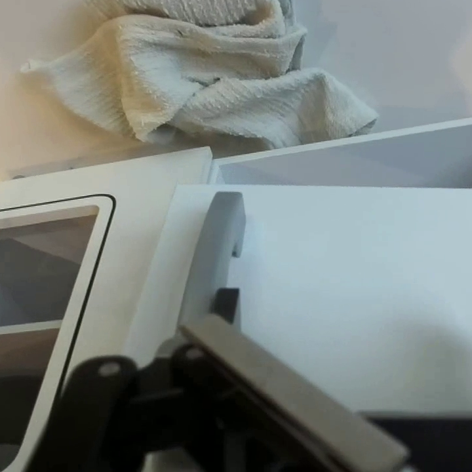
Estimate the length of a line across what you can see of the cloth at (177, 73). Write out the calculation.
Physical size: about 22.1 cm
Endpoints: (35, 73), (328, 73)
Size in the image = 328 - 35 = 293 px
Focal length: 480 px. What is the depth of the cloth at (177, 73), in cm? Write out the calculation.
Depth = focal length * physical size / size in the image = 480 * 22.1 / 293 = 36.2 cm
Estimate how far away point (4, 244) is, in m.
0.361
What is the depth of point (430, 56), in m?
0.369
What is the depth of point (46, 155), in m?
0.439
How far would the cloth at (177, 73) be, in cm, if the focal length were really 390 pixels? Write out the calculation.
Depth = focal length * physical size / size in the image = 390 * 22.1 / 293 = 29.4 cm
